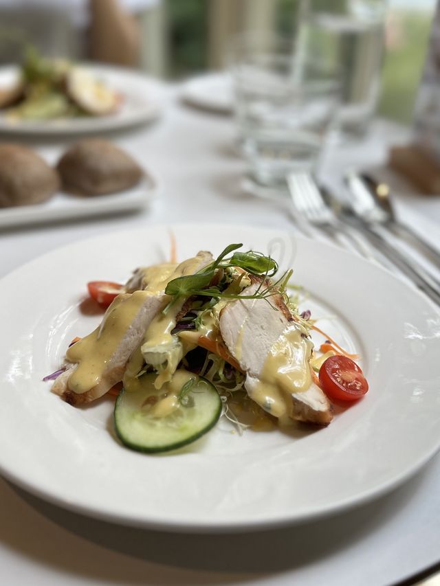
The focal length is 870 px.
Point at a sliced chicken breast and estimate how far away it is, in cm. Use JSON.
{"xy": [117, 335], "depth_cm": 39.1}
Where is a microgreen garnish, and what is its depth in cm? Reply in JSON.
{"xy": [231, 262], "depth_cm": 41.4}
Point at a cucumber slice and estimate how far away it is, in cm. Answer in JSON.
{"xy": [165, 413], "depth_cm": 36.6}
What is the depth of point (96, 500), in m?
0.316
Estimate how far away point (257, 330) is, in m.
0.393
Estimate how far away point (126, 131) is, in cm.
76.6
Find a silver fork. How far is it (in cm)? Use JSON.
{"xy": [318, 209], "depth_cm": 58.9}
